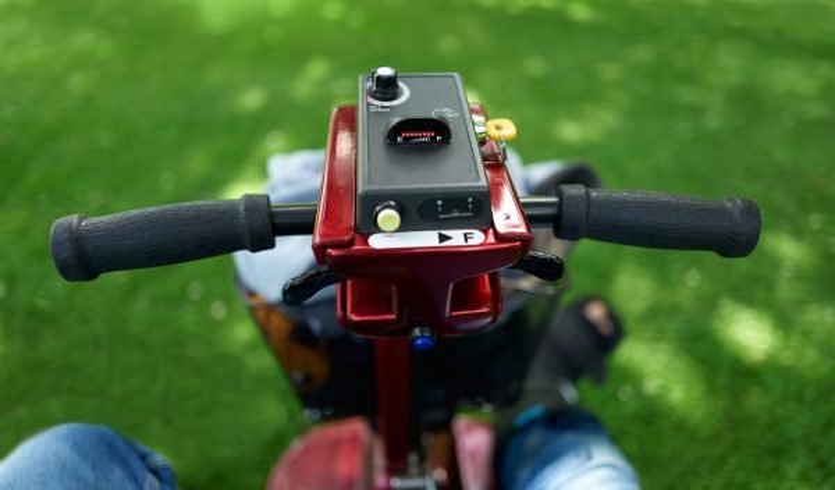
Planning a pinch grasp on the black shoe: how wide is it?
a) 28.5 in
b) 14.3 in
c) 3.6 in
d) 7.2 in
c
If I'm looking through this camera, how far away is the control panel?
a) 19.8 in
b) 33.4 in
c) 11.8 in
a
For a two-finger grasp, how wide is the control panel?
a) 2.8 in
b) 1.7 in
a
quick check: the black foam handle grip @ <159, 237> or the black shoe closer to cam?
a) the black shoe
b) the black foam handle grip
b
Which is bigger in real life, the white label strip or the mobility scooter handlebar?
a) the mobility scooter handlebar
b) the white label strip
a
How far from the white label strip @ <426, 238> is the throttle lever @ <309, 284>?
a) 2.0 in
b) 3.3 in
b
